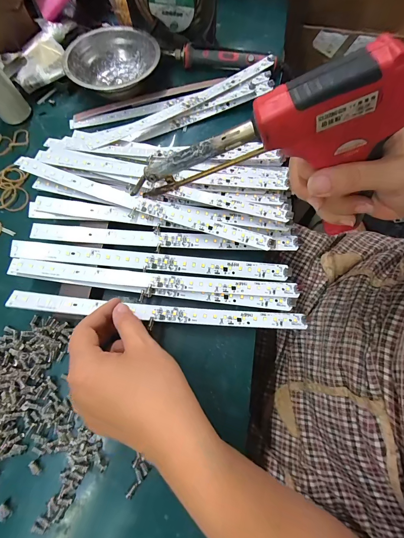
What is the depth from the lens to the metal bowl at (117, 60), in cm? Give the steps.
Edge pixels: (62, 60), (159, 60)
True size across the view ≈ 13.6 cm
Size in pixels = 159 - 62 = 97 px
Focal length ≈ 260 px
Distance = focal length × true size / size in pixels = 260 × 13.6 / 97 = 36.5 cm
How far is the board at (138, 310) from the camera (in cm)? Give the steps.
Edge pixels: (7, 299), (306, 324)
True size across the view ≈ 29.2 cm
Size in pixels = √((306 - 7)² + (324 - 299)²) = 300 px
Distance = focal length × true size / size in pixels = 260 × 29.2 / 300 = 25.3 cm
